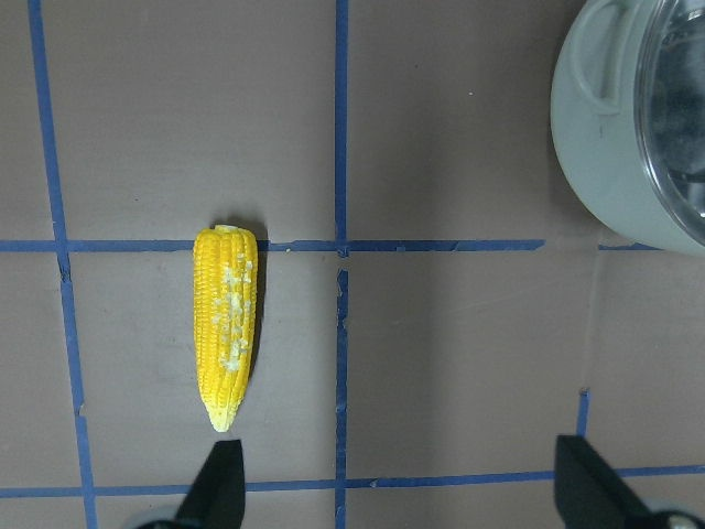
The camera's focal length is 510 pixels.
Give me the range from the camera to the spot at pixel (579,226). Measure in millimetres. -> Roughly 462 millimetres from the viewpoint.
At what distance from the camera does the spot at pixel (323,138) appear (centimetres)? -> About 43.1 centimetres from the camera.
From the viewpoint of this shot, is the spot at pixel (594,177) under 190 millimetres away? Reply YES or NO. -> NO
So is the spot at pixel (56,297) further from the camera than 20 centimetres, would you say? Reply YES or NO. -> YES
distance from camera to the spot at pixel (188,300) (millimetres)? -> The camera is 455 millimetres from the spot at pixel (188,300).
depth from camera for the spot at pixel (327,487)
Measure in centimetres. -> Close to 50.3 centimetres.
